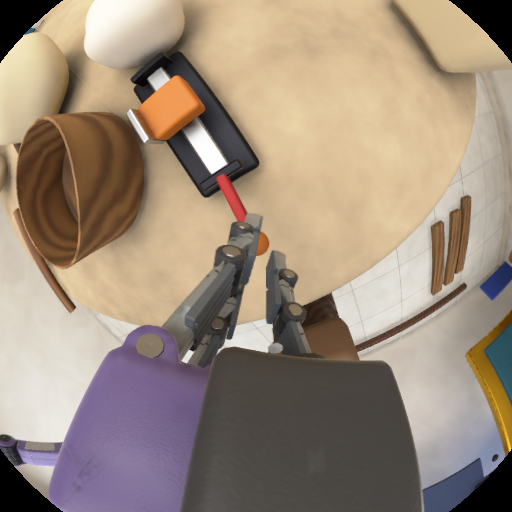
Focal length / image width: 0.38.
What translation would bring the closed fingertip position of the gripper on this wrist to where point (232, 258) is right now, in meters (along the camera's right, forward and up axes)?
(-0.013, -0.068, 0.009)

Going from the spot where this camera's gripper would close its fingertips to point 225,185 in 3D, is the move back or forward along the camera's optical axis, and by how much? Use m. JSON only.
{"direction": "forward", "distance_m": 0.047}

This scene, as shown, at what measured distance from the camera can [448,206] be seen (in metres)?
0.871

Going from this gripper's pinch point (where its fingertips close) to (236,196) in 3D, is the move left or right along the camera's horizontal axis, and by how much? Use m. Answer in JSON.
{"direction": "left", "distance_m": 0.024}

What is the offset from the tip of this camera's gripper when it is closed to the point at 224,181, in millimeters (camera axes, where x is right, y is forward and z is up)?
(-37, 46, 92)

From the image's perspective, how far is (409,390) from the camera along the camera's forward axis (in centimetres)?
103.2

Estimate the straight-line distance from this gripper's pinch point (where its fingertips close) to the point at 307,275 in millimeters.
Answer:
179

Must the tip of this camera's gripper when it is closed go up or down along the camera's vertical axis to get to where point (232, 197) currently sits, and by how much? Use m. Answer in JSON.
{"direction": "up", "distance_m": 0.073}

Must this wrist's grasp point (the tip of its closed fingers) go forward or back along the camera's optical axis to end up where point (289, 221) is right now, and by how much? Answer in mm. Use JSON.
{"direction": "forward", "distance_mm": 115}

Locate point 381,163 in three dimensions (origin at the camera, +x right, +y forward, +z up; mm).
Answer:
(180, 214, 133)

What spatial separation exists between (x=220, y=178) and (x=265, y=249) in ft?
0.306

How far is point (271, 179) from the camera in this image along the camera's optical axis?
0.243 meters

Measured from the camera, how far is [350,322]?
141.3 centimetres

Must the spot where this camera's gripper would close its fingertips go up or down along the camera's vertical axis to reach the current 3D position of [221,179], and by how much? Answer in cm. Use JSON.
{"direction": "up", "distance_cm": 9.5}

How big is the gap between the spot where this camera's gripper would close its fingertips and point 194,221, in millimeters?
168

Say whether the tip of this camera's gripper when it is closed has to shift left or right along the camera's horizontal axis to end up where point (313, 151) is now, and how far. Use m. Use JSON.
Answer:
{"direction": "right", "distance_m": 0.072}

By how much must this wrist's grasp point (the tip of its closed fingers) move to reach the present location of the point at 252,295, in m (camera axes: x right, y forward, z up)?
(-0.009, 0.184, -0.060)

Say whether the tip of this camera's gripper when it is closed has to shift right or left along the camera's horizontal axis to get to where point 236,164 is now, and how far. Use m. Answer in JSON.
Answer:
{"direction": "left", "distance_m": 0.024}

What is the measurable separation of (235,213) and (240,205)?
1.0cm
